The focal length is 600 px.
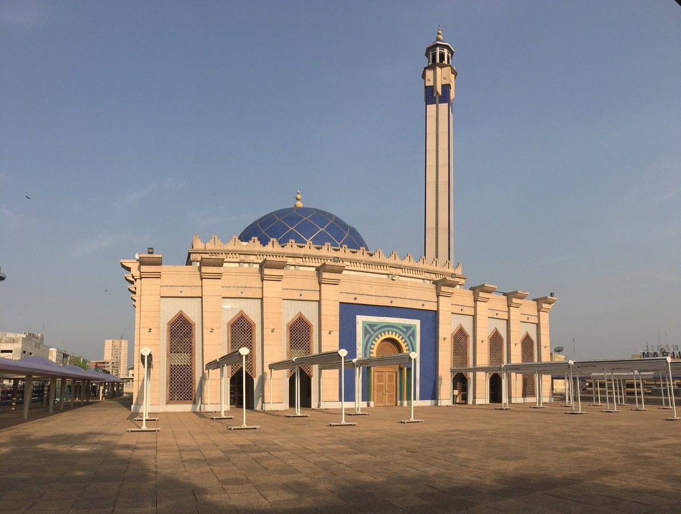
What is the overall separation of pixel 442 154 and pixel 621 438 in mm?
32047

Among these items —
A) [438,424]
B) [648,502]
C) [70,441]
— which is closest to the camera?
[648,502]

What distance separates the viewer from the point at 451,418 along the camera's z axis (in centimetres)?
2131

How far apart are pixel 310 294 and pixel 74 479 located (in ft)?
63.0

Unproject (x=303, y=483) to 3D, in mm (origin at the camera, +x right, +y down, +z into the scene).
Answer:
(-541, 3291, 8680)

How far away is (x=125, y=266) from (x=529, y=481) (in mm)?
23442

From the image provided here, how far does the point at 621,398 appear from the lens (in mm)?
42281

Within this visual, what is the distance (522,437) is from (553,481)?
6119mm

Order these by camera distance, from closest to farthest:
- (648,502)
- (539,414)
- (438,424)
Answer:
(648,502) → (438,424) → (539,414)

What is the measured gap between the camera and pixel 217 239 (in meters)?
30.5

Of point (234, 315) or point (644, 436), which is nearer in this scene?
point (644, 436)

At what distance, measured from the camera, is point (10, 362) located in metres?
18.3

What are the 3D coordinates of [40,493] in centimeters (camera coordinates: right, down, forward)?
(-412, 324, 817)

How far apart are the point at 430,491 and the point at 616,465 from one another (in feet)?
12.9

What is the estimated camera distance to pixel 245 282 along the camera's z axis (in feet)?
89.5

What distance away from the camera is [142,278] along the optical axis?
26.3m

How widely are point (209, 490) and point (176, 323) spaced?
19237 millimetres

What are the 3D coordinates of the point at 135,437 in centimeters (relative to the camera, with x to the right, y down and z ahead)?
(-519, 458, 1512)

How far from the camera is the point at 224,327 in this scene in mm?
26891

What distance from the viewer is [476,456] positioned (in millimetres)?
11109

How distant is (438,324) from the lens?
3158cm

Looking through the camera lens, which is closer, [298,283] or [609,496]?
[609,496]

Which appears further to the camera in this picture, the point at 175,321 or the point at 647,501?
the point at 175,321
